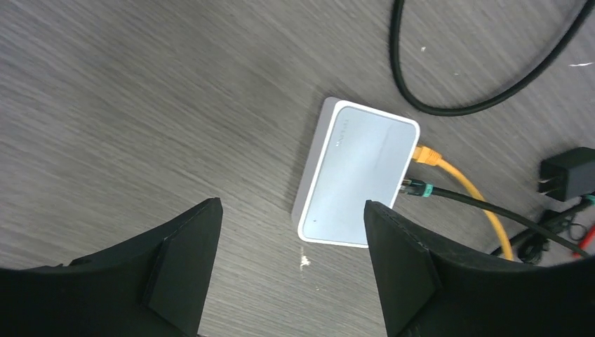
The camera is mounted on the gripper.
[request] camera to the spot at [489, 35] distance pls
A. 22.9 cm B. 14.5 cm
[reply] A
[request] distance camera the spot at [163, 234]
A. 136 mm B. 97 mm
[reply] B
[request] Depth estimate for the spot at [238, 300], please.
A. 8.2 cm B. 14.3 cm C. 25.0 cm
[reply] C
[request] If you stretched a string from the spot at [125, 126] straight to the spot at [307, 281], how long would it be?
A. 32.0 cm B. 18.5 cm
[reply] B
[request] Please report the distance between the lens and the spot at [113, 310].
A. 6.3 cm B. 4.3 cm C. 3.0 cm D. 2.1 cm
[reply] A
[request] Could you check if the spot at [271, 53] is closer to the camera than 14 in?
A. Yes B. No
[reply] A
